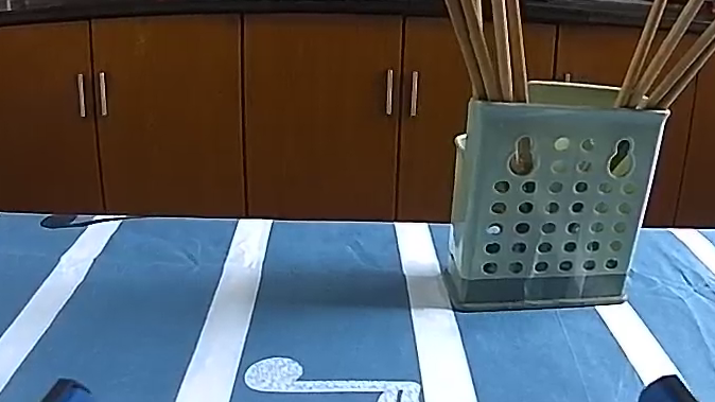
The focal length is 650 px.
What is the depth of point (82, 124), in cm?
150.3
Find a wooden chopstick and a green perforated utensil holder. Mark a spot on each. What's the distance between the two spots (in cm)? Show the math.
Wooden chopstick: at (676, 81), depth ≈ 37.0 cm
Green perforated utensil holder: at (558, 172), depth ≈ 39.3 cm
Difference in the image plane ≈ 9.3 cm
Depth difference = 39.3 − 37.0 = 2.3 cm
Distance = √(difference in the image plane² + depth difference²) = √(9.3² + 2.3²) = 9.6 cm
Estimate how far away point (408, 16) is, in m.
1.46
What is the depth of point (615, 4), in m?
1.76
